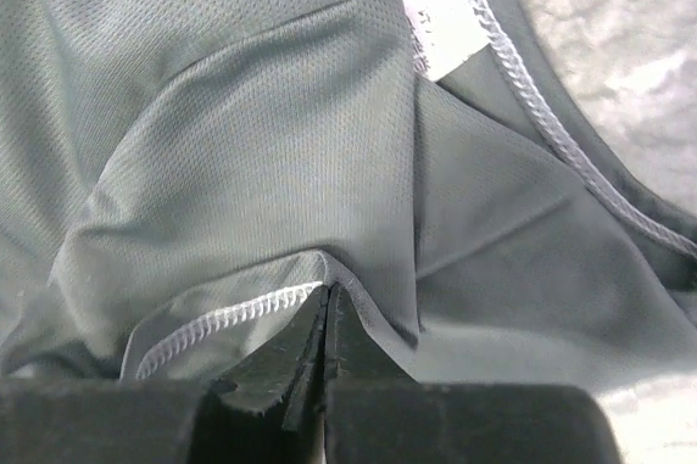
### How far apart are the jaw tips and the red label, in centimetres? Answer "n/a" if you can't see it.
n/a

### Where in the image do you see the small white neck label, and how far from the camera (in centimetres)? Answer "n/a" if you can't see it.
441,31, 12.0 cm

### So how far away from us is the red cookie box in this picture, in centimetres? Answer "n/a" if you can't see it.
n/a

